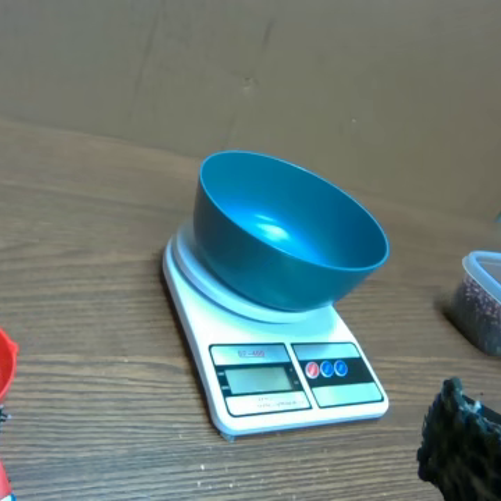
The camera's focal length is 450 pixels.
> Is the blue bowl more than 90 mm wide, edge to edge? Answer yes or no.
yes
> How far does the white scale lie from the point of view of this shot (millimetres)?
Roughly 332 mm.
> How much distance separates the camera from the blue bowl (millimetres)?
It's about 452 mm away.
